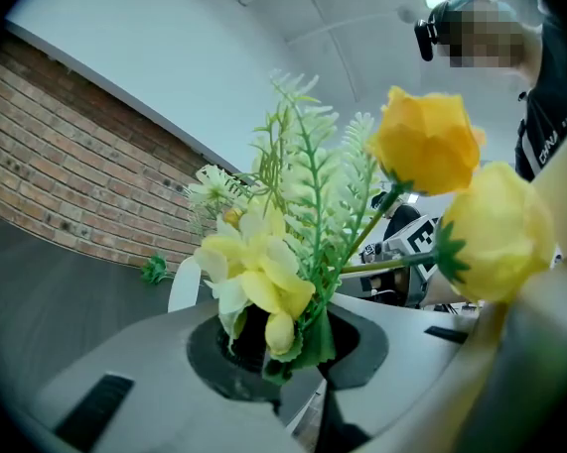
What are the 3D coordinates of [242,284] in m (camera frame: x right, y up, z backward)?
(-0.020, -0.029, -0.070)

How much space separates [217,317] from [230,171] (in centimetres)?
94.6

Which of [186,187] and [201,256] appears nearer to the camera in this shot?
[201,256]

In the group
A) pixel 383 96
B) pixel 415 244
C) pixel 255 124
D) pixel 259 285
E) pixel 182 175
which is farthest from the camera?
pixel 383 96

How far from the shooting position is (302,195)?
0.09m

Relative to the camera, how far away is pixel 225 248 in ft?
0.26

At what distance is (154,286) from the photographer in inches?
18.63

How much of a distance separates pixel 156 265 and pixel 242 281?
0.71 metres

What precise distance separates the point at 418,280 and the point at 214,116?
0.98 m

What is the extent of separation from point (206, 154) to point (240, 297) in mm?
881

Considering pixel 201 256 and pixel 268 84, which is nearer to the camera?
pixel 201 256

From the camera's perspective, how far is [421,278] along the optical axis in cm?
14.3

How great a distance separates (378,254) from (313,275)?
19.5cm

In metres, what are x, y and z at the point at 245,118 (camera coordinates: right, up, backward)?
(-0.241, 0.679, -0.797)

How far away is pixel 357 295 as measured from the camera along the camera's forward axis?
0.546 ft

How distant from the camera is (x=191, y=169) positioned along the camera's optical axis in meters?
0.72

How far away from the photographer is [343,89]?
4.748 ft

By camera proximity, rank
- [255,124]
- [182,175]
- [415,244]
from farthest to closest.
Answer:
1. [255,124]
2. [182,175]
3. [415,244]

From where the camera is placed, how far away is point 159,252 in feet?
2.08

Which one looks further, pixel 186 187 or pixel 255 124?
pixel 255 124

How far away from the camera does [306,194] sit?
0.281 ft

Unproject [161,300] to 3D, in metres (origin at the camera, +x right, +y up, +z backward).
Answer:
(-0.423, -0.264, -0.412)

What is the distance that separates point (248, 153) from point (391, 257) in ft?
3.04
